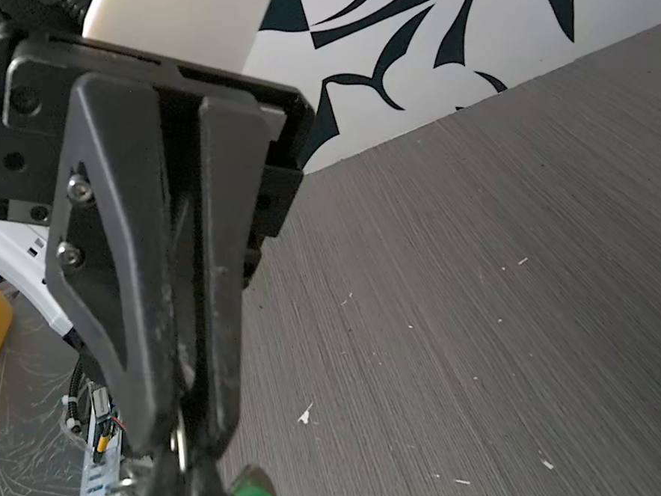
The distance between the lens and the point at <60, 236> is 12.7 centimeters.
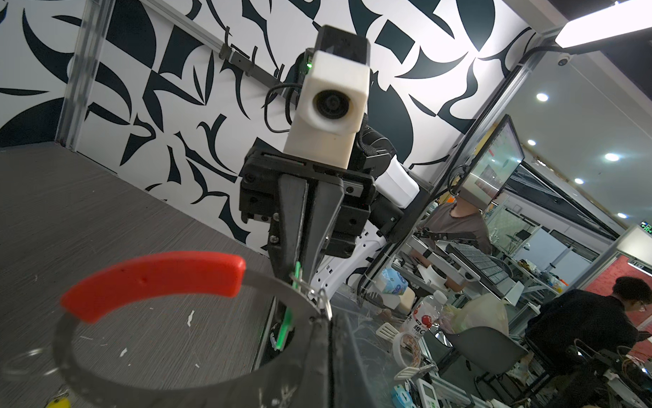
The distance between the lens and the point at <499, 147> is 59.8 centimeters.
